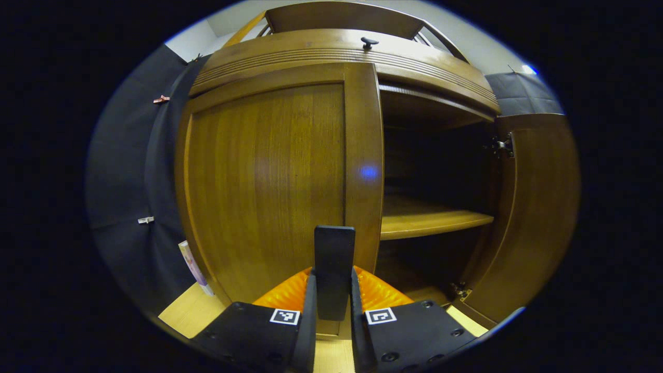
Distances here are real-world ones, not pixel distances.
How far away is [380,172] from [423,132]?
442mm

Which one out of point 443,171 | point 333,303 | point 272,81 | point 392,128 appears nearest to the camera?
point 333,303

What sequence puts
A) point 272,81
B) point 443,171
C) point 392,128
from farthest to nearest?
1. point 392,128
2. point 443,171
3. point 272,81

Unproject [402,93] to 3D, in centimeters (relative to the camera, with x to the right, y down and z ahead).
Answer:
(9.6, -14.3, 17.9)

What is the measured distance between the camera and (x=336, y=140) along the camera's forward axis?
145mm

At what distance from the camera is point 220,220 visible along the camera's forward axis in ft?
0.553

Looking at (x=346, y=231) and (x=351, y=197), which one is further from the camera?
(x=351, y=197)

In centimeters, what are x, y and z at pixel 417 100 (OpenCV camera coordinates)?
(12.9, -14.7, 19.4)

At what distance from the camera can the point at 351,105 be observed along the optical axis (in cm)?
13.3

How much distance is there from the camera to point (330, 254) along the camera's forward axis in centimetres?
11.0

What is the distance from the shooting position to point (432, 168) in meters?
0.417

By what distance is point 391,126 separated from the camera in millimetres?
467

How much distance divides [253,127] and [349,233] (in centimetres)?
14.9

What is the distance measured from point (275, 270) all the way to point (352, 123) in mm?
202

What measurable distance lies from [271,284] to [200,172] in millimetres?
190

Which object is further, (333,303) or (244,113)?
(244,113)

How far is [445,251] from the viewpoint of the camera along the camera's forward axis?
13.21 inches

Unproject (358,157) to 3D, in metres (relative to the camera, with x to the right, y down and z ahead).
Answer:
(0.023, -0.028, 0.140)

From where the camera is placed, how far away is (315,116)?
0.143m

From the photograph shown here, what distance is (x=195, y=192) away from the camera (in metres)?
0.166

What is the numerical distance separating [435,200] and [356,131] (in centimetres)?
35.8

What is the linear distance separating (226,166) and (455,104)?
33.3 cm

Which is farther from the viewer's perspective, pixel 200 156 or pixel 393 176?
pixel 393 176
